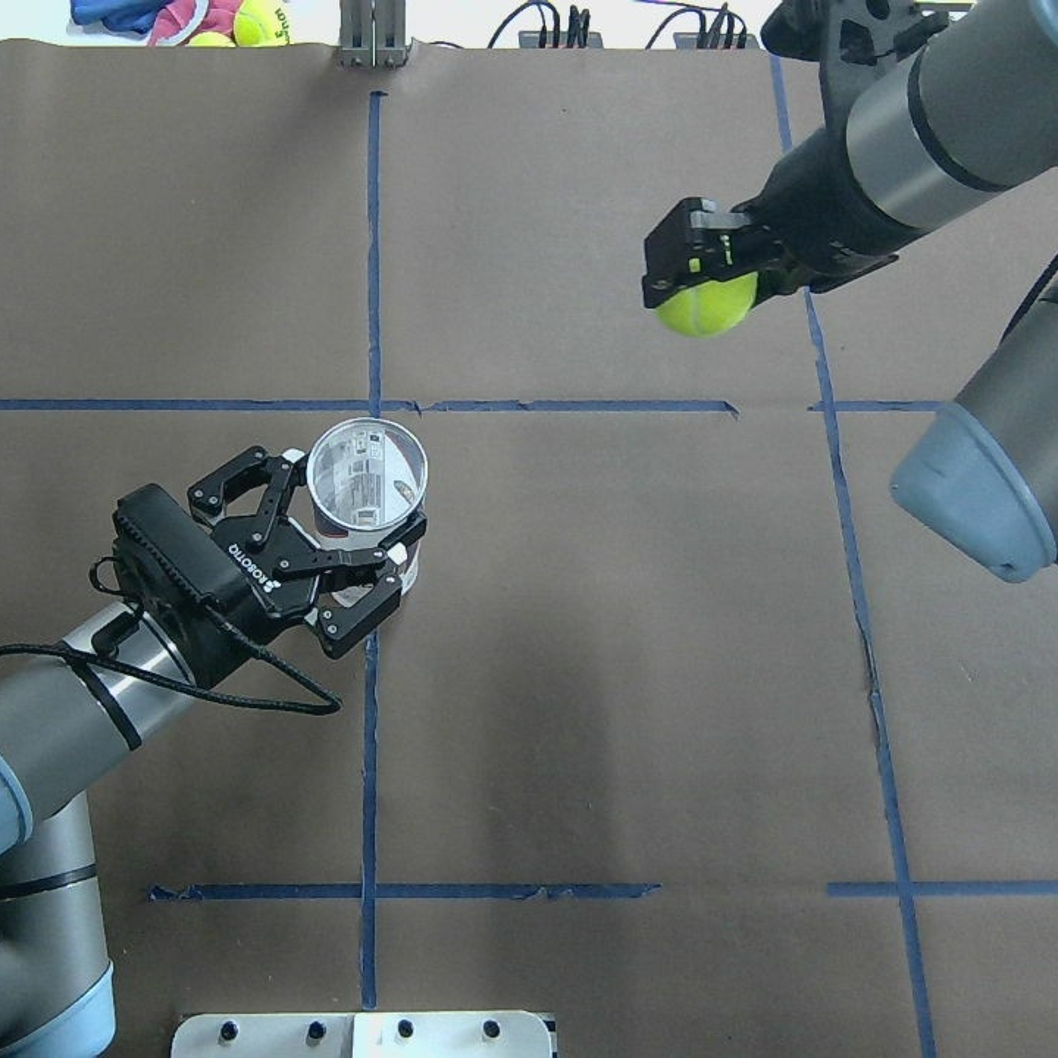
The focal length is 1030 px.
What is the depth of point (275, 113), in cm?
101.4
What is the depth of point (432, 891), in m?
0.76
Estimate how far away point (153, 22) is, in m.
1.18
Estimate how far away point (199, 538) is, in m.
0.53
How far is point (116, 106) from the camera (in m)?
1.02
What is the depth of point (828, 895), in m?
0.76
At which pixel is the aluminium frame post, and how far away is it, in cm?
(371, 31), 99.1 cm
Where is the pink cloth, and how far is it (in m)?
(221, 15), 1.154 m
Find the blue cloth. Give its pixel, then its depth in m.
(122, 18), 1.178 m
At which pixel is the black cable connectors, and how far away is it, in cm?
(573, 31), 111.5 cm
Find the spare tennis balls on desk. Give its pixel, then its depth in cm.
(257, 22), 111.3 cm
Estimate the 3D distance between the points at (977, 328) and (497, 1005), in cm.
72.1
